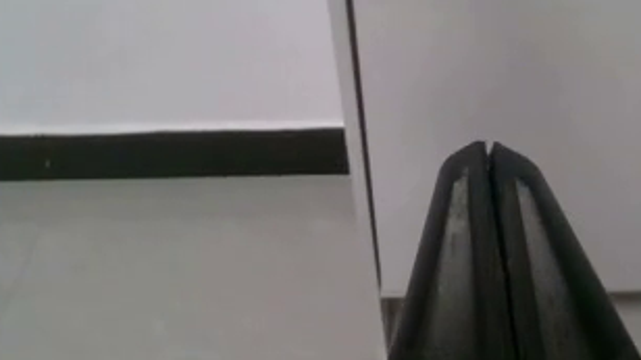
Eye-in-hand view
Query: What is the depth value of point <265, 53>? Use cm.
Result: 65.2 cm
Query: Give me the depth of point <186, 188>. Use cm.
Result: 76.1 cm
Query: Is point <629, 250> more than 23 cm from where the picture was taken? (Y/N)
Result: Y
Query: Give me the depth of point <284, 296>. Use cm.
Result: 66.6 cm
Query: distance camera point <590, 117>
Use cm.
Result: 36.5 cm
